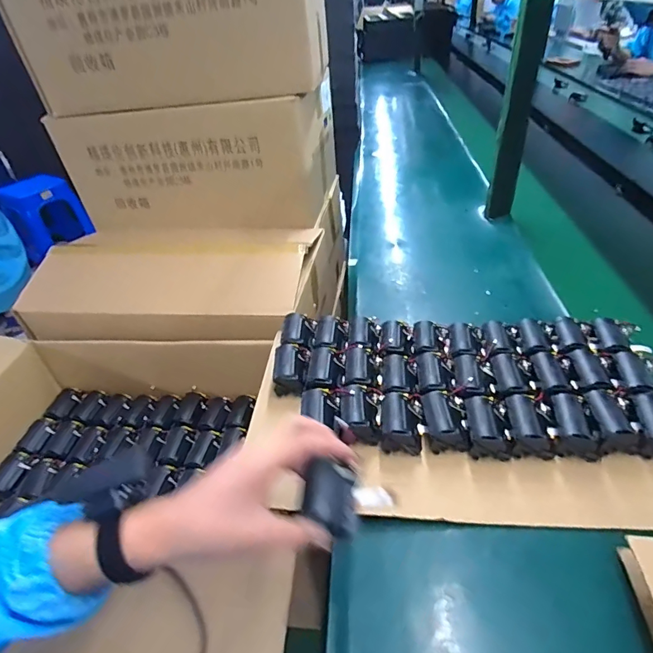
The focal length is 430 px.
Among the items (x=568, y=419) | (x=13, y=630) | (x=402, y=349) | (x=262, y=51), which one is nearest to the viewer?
(x=13, y=630)

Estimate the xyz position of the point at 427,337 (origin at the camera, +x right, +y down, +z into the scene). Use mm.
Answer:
(145, 17, 626)

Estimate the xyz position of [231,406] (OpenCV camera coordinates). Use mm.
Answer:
(-164, 137, 749)

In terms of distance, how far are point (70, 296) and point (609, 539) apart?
0.931 metres

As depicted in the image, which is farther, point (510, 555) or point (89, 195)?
point (89, 195)

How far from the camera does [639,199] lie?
983mm

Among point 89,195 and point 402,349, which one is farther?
point 89,195

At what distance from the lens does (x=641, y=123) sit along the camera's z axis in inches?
52.54

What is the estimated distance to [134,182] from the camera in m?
0.889

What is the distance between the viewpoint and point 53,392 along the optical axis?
826 millimetres

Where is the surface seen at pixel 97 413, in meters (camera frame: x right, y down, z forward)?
(-0.404, 0.155, 0.767)

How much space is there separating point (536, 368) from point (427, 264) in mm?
1464

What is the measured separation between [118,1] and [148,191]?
319 mm

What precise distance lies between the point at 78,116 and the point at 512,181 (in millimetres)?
854

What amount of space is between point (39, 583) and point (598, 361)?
628mm

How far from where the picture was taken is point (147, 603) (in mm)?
445

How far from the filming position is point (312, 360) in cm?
59.3

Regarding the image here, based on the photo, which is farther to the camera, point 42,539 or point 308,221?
point 308,221

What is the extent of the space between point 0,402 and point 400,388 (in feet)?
2.130

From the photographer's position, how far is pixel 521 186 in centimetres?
118.7

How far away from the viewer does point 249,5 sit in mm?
683

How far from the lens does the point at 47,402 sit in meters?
0.817

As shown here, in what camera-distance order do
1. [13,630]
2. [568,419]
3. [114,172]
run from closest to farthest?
[13,630], [568,419], [114,172]
